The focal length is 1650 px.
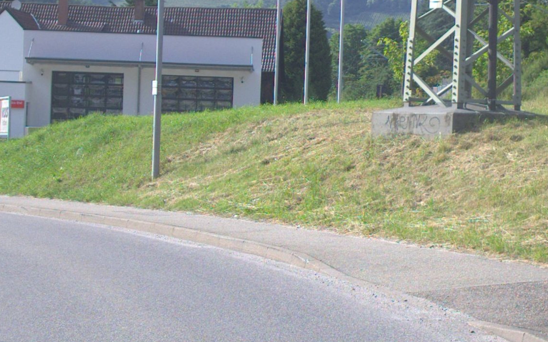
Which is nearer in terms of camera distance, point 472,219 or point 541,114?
point 472,219

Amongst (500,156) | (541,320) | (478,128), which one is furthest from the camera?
(478,128)

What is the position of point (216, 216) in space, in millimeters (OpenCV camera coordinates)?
(-831, 646, 23836)

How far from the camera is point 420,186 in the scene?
22.7 m

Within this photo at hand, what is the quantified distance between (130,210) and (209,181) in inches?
126

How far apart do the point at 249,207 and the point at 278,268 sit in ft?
27.2

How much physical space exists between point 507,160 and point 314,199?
10.3 ft

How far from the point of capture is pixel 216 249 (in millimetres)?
19225

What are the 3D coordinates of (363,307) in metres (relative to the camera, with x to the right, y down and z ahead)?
(0.72, 1.10, 13.39)

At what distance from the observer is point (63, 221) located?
24.2m

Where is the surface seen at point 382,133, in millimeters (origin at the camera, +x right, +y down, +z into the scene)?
(1678, -573, 25566)

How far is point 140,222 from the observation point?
24339 millimetres

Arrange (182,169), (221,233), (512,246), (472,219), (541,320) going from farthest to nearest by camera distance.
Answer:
(182,169) → (221,233) → (472,219) → (512,246) → (541,320)

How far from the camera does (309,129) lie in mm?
28801

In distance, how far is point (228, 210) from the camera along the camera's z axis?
2508 centimetres

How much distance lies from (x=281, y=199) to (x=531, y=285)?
1022 cm

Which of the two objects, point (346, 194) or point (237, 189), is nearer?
point (346, 194)

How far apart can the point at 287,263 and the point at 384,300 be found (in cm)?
371

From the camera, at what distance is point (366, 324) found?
40.0 ft

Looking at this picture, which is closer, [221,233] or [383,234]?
[383,234]

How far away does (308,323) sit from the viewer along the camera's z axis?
39.9ft

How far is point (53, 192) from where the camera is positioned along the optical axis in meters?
32.3

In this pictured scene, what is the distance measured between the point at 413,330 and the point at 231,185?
15204mm
